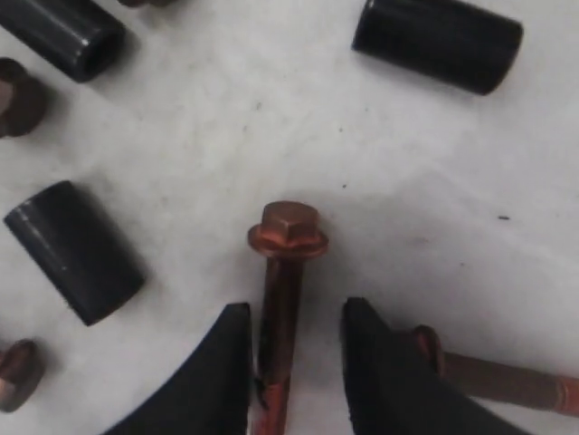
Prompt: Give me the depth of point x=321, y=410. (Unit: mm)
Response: 136 millimetres

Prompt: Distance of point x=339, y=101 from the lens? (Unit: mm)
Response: 114 millimetres

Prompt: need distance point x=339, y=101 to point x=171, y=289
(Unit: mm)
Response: 70 millimetres

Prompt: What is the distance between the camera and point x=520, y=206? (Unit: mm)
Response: 121 millimetres

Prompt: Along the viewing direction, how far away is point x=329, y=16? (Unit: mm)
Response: 110 millimetres

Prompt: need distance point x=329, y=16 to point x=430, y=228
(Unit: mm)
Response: 62 millimetres

